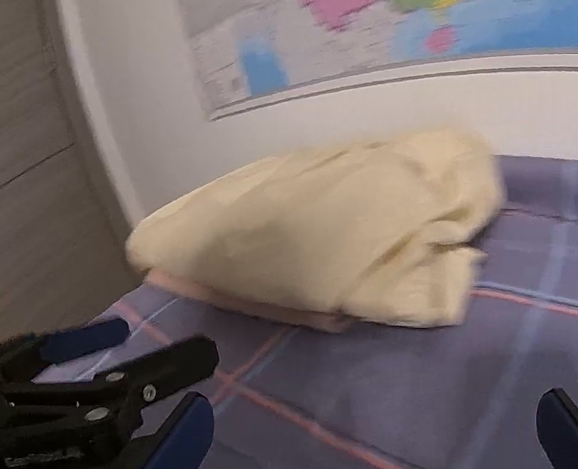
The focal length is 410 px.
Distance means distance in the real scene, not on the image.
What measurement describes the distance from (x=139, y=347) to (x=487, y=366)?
0.946 feet

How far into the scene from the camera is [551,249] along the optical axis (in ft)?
0.887

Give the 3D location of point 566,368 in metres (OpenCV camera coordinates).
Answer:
(0.150, 0.072, 0.173)

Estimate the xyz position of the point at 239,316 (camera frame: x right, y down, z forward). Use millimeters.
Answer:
(-43, 69, 336)

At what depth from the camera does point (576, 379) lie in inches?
6.44

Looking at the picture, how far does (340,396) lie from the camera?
0.724 ft

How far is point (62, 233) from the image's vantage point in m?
1.210

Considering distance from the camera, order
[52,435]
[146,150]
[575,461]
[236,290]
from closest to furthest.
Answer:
[575,461] < [52,435] < [236,290] < [146,150]

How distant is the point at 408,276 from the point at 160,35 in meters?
0.836

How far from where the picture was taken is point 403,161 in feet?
1.078

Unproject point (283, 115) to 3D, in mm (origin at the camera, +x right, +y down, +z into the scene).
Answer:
(-14, -197, 653)

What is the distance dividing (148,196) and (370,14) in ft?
3.370

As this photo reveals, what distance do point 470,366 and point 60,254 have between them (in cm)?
133.1

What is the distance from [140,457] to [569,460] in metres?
0.104

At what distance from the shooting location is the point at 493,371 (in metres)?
0.194

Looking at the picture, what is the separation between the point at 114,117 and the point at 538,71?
1.247 meters

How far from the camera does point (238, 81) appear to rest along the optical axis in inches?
27.37

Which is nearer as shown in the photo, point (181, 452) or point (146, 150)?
point (181, 452)

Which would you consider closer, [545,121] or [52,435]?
[52,435]

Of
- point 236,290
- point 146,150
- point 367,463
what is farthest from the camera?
point 146,150

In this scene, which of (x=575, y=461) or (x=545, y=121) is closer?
(x=575, y=461)

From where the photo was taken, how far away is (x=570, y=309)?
0.688 ft

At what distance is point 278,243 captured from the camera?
0.296 meters
